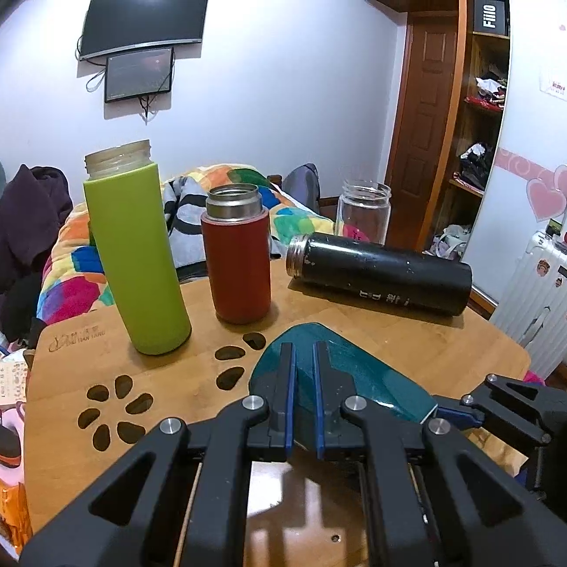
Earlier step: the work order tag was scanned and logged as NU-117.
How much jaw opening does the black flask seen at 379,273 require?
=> around 61 mm
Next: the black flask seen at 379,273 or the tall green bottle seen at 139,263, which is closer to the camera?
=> the tall green bottle
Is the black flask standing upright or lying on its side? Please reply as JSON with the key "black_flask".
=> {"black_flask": "lying on its side"}
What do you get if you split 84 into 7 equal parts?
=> Each part is 12.
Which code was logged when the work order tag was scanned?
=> NU-117
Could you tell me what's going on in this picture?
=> A black two-jawed gripper reaches over a wooden table holding several bottles and flasks and a teal object, with a colourful bed and a wall-mounted screen in the room behind.
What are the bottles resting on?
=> A wooden table
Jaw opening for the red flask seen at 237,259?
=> around 57 mm
